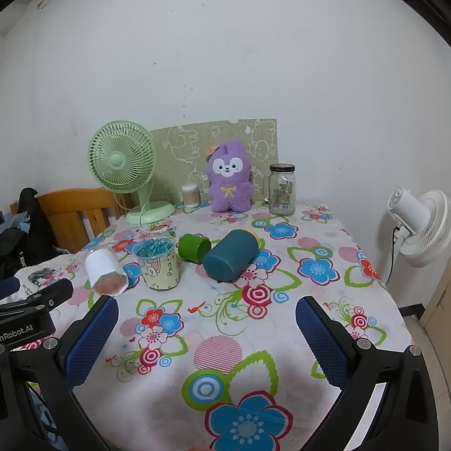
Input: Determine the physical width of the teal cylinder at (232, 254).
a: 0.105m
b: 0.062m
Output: b
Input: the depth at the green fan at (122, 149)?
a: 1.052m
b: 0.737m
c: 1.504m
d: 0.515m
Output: d
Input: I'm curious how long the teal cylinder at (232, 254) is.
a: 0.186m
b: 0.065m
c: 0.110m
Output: c
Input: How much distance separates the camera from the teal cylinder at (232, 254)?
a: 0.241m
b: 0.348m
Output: b
